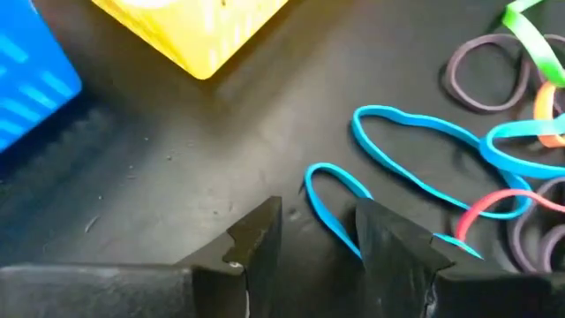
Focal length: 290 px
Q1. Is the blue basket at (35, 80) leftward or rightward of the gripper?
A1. left

